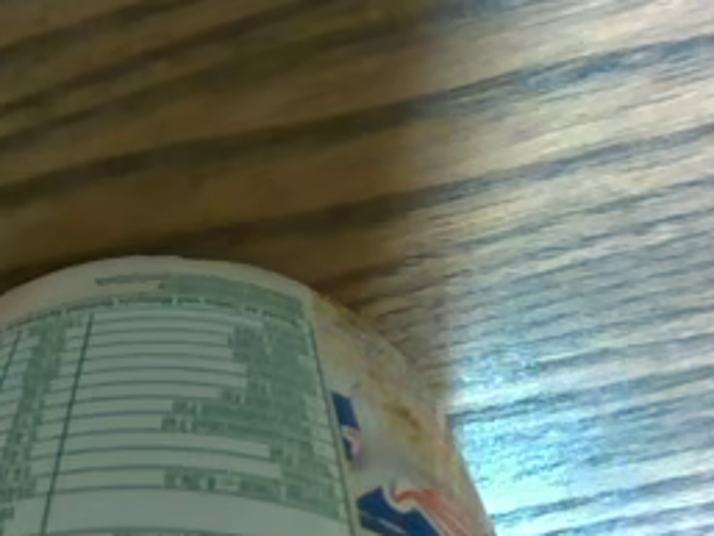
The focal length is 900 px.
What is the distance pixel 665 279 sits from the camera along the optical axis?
0.107 meters

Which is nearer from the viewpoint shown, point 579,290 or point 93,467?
point 93,467

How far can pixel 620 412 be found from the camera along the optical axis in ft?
0.373

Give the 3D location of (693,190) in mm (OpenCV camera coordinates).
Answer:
(34, -8, 103)

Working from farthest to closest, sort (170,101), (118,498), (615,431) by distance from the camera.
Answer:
(615,431) > (170,101) > (118,498)

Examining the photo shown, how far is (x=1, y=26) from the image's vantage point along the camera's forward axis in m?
0.083

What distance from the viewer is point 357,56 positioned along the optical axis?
0.090 metres

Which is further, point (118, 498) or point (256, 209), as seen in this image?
point (256, 209)

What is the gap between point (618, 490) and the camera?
0.119 meters

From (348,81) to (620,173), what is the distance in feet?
0.099

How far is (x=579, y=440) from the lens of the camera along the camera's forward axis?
0.376 feet

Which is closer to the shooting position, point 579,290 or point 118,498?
point 118,498

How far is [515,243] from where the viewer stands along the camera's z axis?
102 mm

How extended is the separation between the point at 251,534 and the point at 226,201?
0.040 m

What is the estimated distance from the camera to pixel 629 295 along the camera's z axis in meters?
0.107

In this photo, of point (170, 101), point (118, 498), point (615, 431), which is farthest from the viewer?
point (615, 431)

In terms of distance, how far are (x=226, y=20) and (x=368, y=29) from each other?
0.045 ft

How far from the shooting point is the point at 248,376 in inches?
3.14

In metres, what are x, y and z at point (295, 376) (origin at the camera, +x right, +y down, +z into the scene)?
(-0.006, 0.010, 0.083)

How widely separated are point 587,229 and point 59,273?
56 millimetres

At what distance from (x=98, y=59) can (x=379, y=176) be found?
0.031m

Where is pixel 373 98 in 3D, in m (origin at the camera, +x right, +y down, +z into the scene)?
(0.001, -0.017, 0.092)
